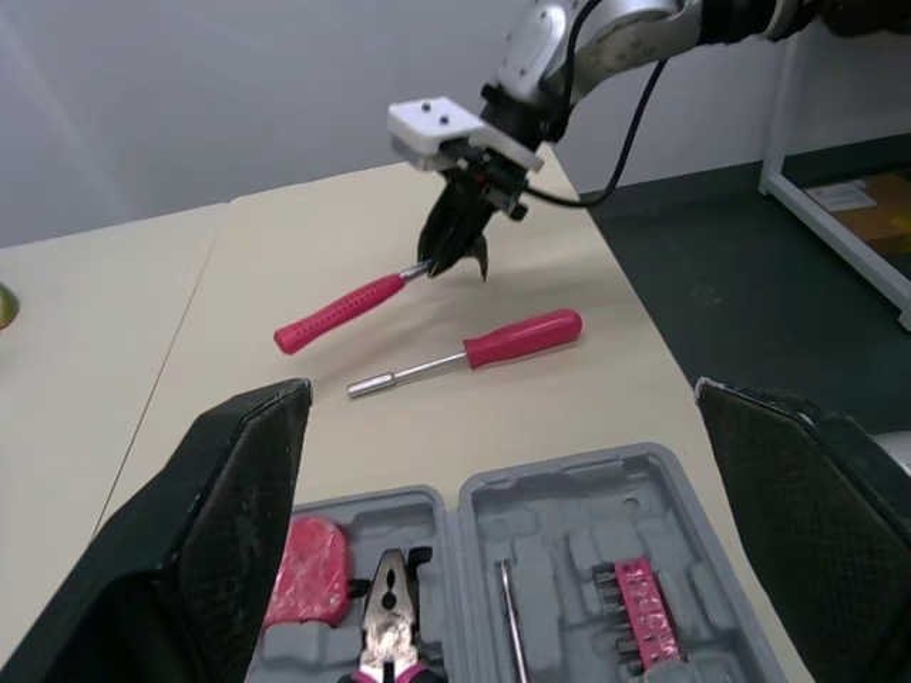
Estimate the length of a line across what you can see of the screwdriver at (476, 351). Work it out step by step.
Physical span ≈ 17.2 cm
Opposite edges: (348, 389), (581, 321)
Span in the image = √((581 - 348)² + (389 - 321)²) = 243 px
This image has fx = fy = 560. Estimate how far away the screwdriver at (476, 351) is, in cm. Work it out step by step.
Depth = focal length × physical span / span in the image = 560 × 17.2 / 243 = 39.6 cm
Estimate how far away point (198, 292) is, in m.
0.543
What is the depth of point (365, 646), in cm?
25.7
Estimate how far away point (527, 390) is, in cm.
37.9
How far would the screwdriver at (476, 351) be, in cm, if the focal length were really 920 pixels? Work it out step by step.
Depth = focal length × physical span / span in the image = 920 × 17.2 / 243 = 65.1 cm
